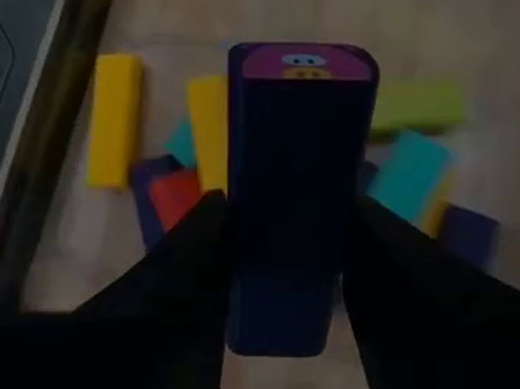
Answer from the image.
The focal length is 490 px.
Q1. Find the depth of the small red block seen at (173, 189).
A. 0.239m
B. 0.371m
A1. A. 0.239m

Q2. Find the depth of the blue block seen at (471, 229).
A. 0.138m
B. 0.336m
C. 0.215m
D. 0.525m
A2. C. 0.215m

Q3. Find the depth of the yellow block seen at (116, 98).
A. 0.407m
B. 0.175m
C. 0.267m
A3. C. 0.267m

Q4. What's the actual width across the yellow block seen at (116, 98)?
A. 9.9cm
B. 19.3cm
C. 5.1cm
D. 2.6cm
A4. D. 2.6cm

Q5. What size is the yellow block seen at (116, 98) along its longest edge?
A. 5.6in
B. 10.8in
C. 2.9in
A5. C. 2.9in

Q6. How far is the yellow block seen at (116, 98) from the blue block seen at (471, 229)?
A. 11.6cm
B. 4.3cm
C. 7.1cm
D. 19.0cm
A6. D. 19.0cm

